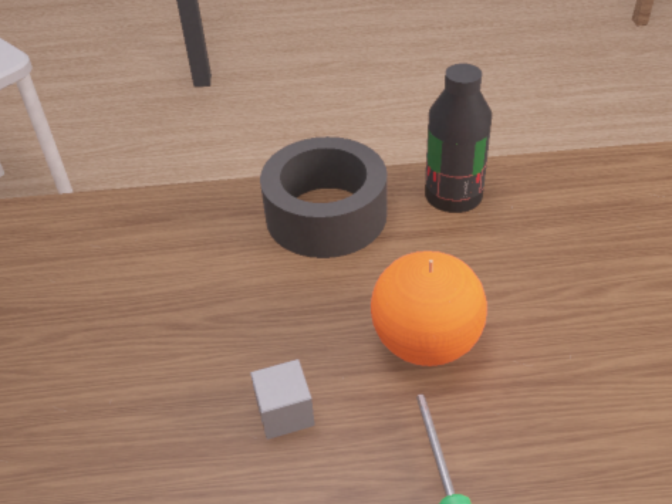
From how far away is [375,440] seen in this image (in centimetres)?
52.5

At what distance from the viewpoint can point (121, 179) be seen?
185.2 cm

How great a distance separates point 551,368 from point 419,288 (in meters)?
0.125

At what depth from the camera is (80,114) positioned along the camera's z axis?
206.3 cm

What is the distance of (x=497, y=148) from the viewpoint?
1.876 meters

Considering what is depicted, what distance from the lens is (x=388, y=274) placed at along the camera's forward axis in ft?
1.780

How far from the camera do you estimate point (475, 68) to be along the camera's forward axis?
2.023ft

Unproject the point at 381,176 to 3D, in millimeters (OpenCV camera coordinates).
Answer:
(39, -65, 652)

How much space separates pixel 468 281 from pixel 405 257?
4.9 cm

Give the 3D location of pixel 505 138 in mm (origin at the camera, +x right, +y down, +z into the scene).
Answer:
(428, -288, 1904)

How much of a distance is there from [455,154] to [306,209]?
0.444 feet

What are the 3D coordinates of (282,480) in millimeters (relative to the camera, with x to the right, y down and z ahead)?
(-36, 152, 507)

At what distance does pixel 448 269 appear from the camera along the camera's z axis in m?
0.532

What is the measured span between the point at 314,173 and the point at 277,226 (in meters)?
0.080

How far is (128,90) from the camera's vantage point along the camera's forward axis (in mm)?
2140

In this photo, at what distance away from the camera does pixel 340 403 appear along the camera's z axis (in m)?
0.547
